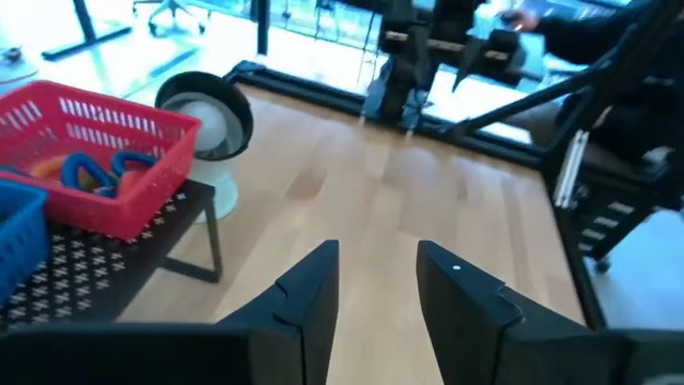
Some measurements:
Wrist-cam up/down from the tool axis toward the red basket at (60,119) ... Up.
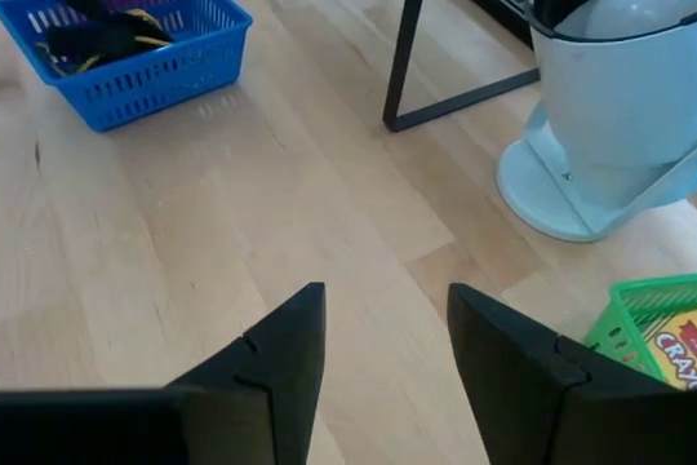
Wrist-cam up/down from the tool axis toward the blue basket at (127,89) ... Up.
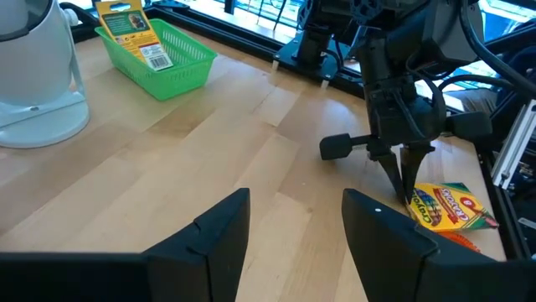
Wrist-cam up/down from the tool axis toward the basket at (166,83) ... Up.
